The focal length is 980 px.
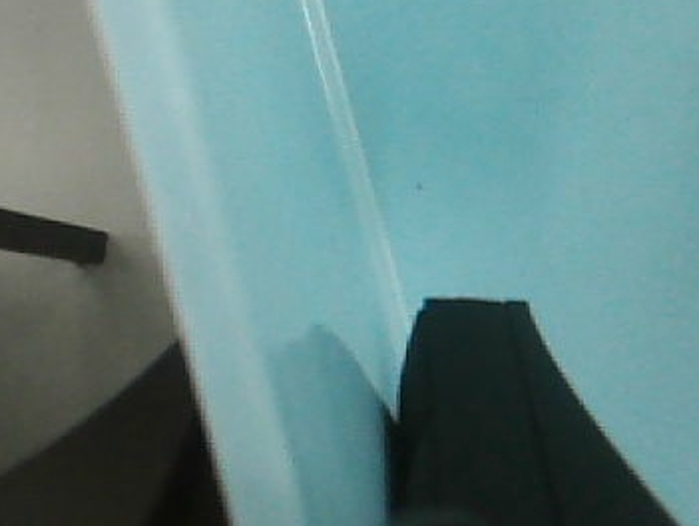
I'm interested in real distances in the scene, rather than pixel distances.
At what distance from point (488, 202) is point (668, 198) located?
0.032m

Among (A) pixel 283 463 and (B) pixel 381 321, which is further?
(B) pixel 381 321

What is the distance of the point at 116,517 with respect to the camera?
71 mm

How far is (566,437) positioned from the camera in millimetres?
89

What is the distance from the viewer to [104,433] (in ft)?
0.282

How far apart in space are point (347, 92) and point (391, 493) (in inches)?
4.01

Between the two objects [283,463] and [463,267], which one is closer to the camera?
[283,463]

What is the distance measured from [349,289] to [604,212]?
0.063 metres

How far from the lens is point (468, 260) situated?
0.604ft

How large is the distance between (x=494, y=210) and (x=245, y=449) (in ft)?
0.382

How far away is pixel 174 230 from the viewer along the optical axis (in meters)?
0.076

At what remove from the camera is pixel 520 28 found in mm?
175

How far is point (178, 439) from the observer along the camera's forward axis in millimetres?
84

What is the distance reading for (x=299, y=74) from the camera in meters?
0.157

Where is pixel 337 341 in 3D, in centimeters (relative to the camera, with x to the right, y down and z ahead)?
(-0.1, 0.8, 10.4)

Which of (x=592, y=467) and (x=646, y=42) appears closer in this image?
(x=592, y=467)

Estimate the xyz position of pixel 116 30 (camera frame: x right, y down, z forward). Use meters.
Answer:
(-0.018, -0.018, 0.076)

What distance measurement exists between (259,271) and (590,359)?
106 millimetres

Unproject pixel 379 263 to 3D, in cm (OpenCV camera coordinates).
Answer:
(0.5, 0.0, 18.0)

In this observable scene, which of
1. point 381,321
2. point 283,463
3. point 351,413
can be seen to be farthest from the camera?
point 381,321

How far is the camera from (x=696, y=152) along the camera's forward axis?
17.6cm

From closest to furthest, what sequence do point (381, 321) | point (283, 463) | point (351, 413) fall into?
point (283, 463), point (351, 413), point (381, 321)

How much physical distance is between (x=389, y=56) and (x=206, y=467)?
0.111 meters
